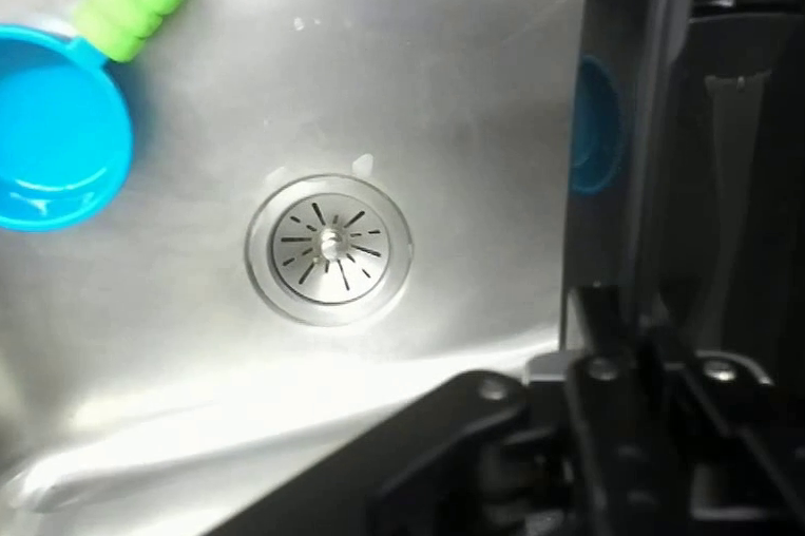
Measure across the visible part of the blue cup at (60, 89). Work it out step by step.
Actual size ≈ 10.3 cm
Edges: (30, 26), (112, 199)
Apparent size = √((112 − 30)² + (199 − 26)²) = 191 px
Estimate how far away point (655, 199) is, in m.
0.152
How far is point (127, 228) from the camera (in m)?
0.516
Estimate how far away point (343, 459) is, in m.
0.104
